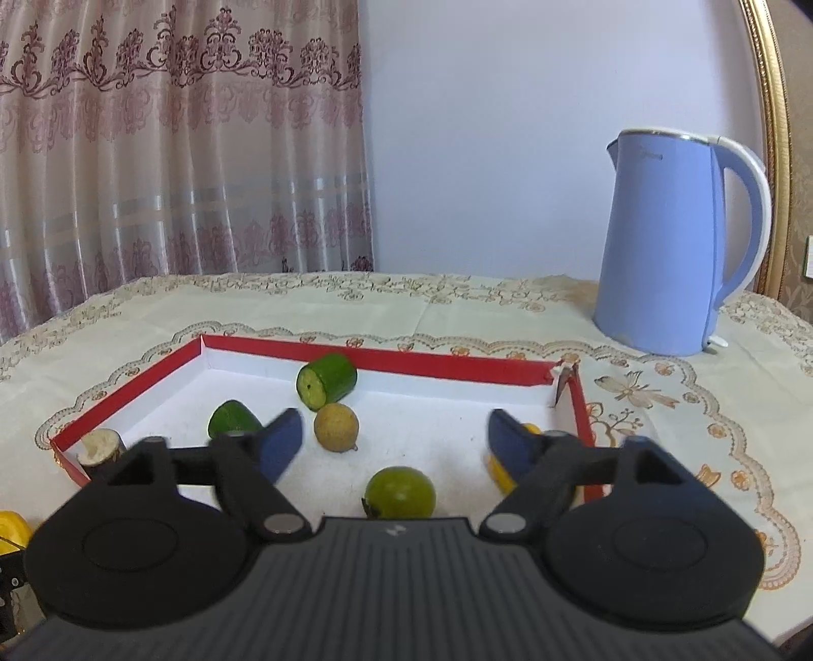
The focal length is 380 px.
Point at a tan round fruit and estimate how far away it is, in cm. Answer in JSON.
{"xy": [337, 423], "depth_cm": 21.7}
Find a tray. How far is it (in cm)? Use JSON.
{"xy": [421, 409], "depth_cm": 26.3}
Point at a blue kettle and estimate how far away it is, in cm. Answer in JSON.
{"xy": [661, 285], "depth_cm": 30.9}
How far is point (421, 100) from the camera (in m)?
1.087
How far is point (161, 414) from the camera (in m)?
0.259
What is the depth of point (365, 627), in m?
0.036
